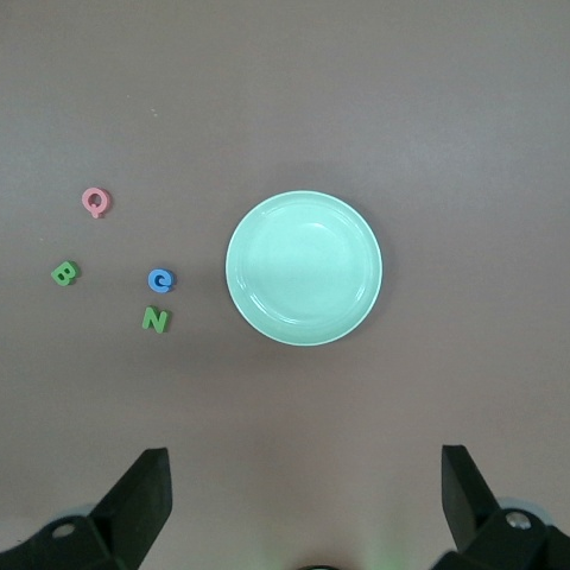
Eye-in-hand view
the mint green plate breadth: 0.198m.
